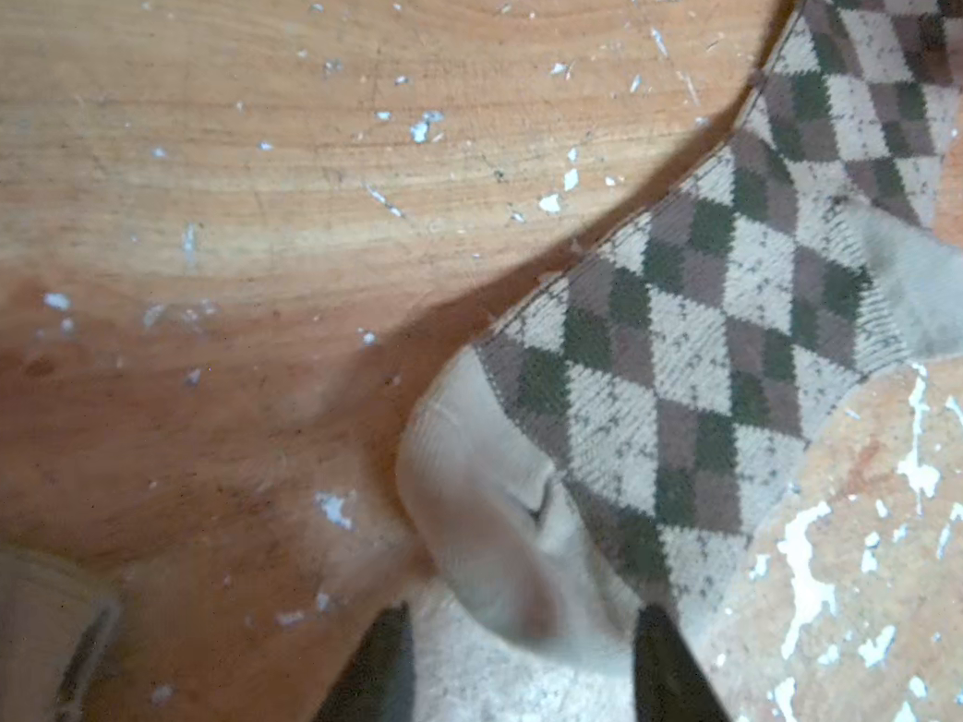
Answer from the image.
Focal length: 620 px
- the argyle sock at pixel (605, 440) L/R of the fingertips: right
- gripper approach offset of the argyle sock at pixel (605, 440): 4 centimeters
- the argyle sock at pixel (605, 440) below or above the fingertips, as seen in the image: above
